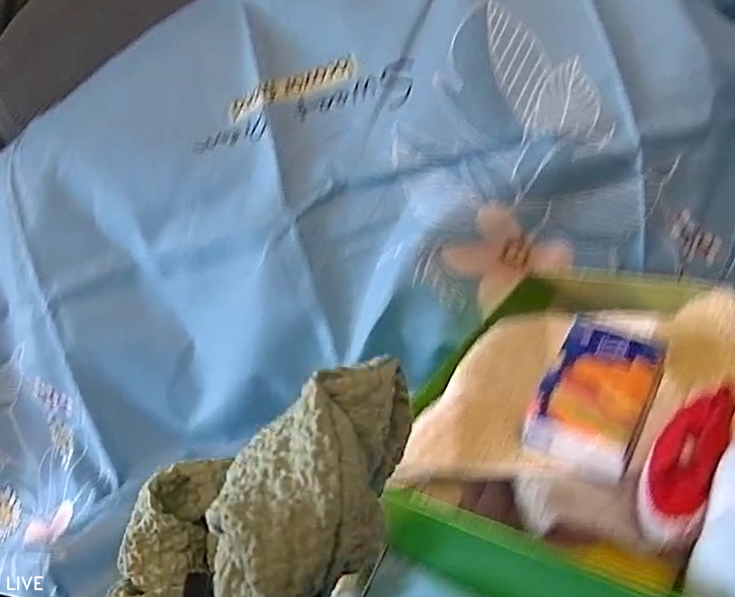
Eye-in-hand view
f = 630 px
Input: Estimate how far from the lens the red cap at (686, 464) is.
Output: 223 mm.
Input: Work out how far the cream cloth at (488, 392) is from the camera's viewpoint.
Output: 308 mm.
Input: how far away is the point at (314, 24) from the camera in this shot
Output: Estimated at 426 mm.
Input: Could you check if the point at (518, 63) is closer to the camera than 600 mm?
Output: yes
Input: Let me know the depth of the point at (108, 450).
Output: I'd estimate 531 mm.
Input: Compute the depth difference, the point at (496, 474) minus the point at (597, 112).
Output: -77 mm.
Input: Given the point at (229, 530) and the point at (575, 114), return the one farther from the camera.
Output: The point at (575, 114) is the more distant one.
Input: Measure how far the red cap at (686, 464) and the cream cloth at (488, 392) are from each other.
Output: 112 mm
